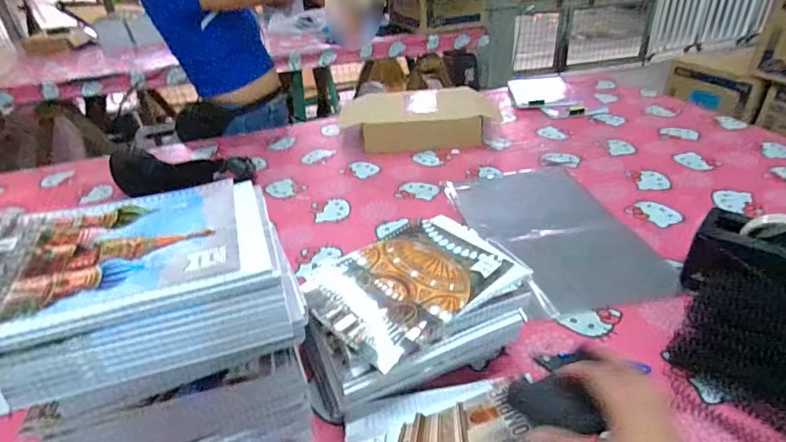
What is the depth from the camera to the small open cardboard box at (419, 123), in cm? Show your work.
Edges: (339, 127), (502, 115)
True size parallel to the image plane ≈ 39.3 cm
Apparent size = √((502 - 339)² + (127 - 115)²) = 163 px
Focal length ≈ 460 px
Depth = focal length × true size / apparent size = 460 × 39.3 / 163 = 110.9 cm
